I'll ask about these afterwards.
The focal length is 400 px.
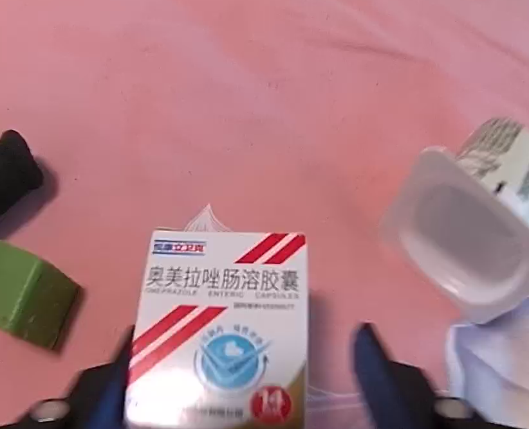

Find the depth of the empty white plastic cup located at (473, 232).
Estimated at 12.9 cm.
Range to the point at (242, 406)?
The camera is 8.3 cm from the point at (242, 406).
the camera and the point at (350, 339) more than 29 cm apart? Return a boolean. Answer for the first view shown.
False
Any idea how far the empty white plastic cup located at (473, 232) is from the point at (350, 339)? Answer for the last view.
They're about 6.0 cm apart.
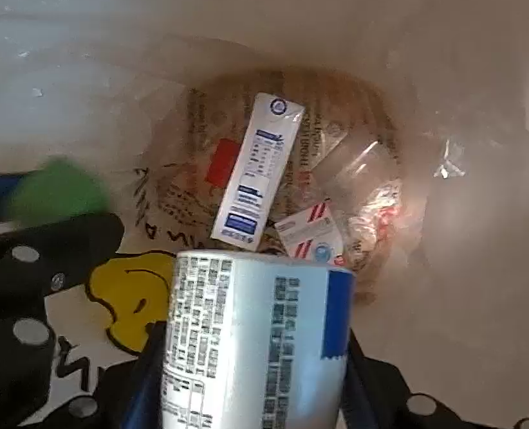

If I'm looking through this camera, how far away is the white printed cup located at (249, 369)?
Roughly 7.6 cm.
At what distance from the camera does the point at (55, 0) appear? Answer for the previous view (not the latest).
Roughly 24.4 cm from the viewpoint.
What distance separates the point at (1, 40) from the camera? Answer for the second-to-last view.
Maybe 21.7 cm.
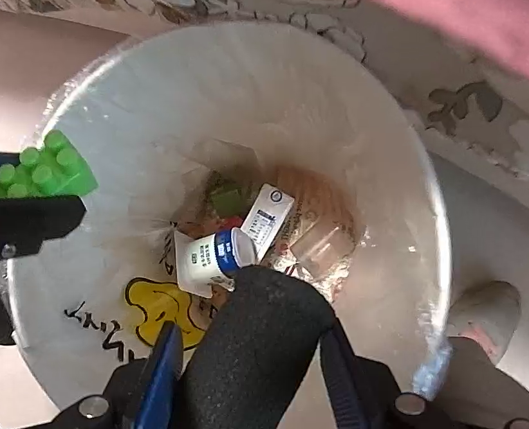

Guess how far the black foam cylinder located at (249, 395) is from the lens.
Around 9.7 cm.
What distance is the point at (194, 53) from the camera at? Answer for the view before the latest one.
About 23.4 cm.
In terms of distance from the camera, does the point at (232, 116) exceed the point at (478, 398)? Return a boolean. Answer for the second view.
True
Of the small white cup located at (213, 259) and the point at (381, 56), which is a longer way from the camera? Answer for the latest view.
The small white cup located at (213, 259) is deeper.
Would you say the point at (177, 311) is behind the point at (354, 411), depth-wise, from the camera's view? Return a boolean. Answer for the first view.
False
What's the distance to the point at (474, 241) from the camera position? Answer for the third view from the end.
It's roughly 13.1 cm from the lens.
